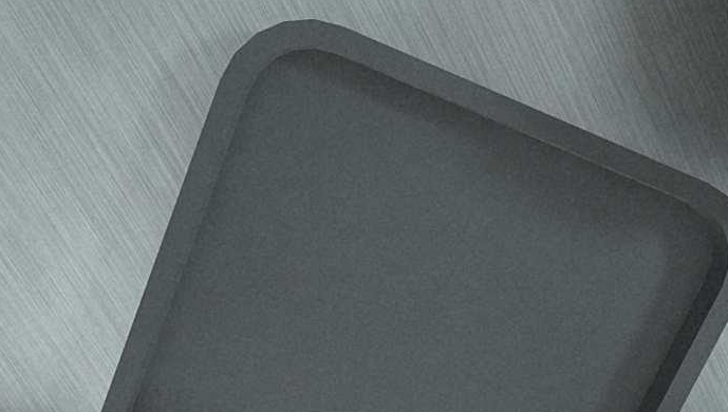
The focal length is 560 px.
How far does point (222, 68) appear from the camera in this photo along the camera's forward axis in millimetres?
179

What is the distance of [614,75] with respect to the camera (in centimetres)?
17.9

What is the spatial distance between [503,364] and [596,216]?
6.0cm

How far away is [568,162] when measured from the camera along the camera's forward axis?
181 mm

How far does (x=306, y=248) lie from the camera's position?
0.609ft

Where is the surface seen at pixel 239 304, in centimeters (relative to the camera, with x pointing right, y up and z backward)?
(-4.2, -3.3, -18.9)

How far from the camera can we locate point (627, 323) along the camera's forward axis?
0.625ft

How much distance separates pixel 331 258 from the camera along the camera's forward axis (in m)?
0.186

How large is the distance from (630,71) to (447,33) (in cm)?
6.1

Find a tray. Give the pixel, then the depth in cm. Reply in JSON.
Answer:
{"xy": [416, 272], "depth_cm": 18.7}

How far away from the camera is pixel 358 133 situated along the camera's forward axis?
7.06 inches

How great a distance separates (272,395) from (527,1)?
0.156 m

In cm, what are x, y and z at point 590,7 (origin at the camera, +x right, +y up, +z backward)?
(7.2, 6.3, -17.6)

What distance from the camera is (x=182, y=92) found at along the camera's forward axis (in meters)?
0.180

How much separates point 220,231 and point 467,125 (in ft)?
0.288
